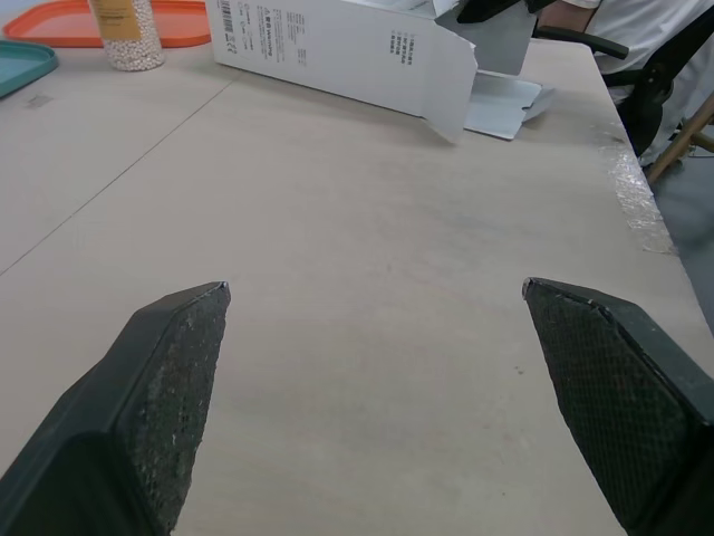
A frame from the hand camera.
Question: hey which is further back, the point at (512, 518) or the point at (183, 298)
Answer in a sentence.
Answer: Between the point at (512, 518) and the point at (183, 298), the greater distance from the camera belongs to the point at (512, 518).

Question: From the camera's point of view, is the point at (160, 48) or the point at (437, 101) farther away? Answer in a sentence.
Answer: Given the point at (437, 101) and the point at (160, 48), the farther one from the lens is the point at (160, 48).

Question: Range to the point at (190, 137)? Answer in a sentence.
Answer: Relative to the camera, the point at (190, 137) sits at a depth of 15.1 in.

Question: Give me the depth of the point at (514, 514). Answer in a sentence.
Answer: The distance from the camera to the point at (514, 514) comes out to 6.8 in.

Question: Find the distance between the point at (327, 510) and the camera. Answer in a sentence.
Answer: From the viewpoint of this photo, the point at (327, 510) is 6.8 in away.

Question: Estimate the true distance between the point at (160, 48) and the point at (190, 137). Answer in a sentence.
Answer: The point at (160, 48) and the point at (190, 137) sit about 7.4 in from each other.

